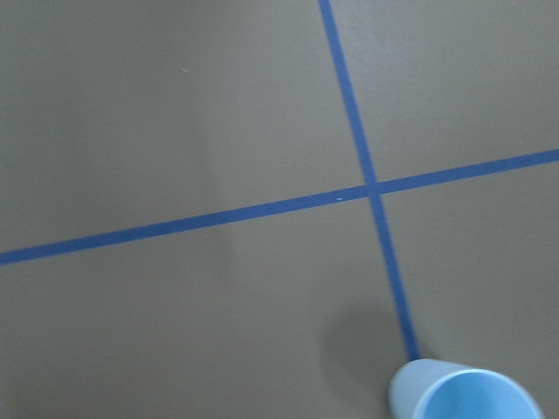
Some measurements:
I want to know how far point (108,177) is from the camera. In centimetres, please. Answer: Depth: 32.9 centimetres.
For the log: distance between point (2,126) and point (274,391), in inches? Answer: Close to 12.1 inches.
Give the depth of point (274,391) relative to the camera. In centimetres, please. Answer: About 30.8 centimetres from the camera.
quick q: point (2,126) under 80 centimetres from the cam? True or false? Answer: True.
